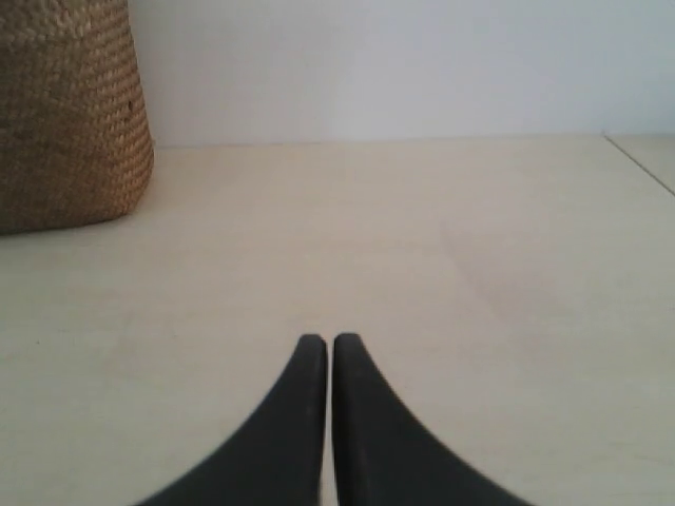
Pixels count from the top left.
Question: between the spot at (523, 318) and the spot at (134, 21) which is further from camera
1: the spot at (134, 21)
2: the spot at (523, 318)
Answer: 1

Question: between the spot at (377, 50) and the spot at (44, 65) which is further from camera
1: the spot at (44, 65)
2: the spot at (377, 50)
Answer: 2

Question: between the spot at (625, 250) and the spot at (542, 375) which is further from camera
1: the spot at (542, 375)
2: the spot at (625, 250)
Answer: 2

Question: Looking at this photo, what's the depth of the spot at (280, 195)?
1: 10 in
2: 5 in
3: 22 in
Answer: 3

